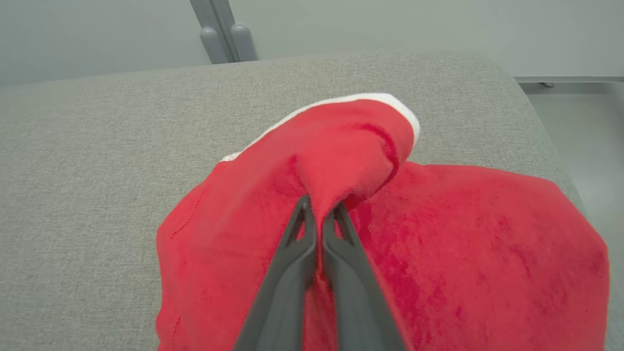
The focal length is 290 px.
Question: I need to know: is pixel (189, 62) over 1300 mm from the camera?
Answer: no

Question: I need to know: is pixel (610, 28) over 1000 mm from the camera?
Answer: no

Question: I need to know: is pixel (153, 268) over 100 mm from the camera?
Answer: yes

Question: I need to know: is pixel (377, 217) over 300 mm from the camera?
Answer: no

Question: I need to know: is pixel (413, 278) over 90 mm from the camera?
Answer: yes

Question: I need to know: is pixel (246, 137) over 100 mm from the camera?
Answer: yes

